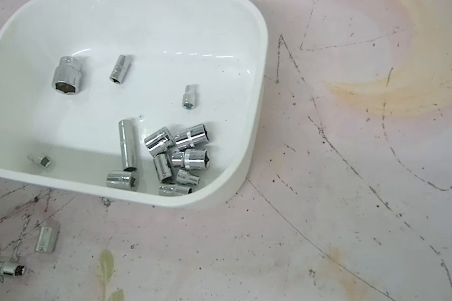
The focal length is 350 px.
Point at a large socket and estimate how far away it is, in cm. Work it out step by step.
Pixel: (68, 77)
Edges: (64, 92), (73, 56)
Size in the image = √((73 − 64)² + (92 − 56)²) = 37 px
Physical size ≈ 3.5 cm
Depth = focal length × physical size / size in the image = 350 × 3.5 / 37 = 33.1 cm
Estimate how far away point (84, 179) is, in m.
0.313
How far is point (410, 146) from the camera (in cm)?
26.8
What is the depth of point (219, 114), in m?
0.308
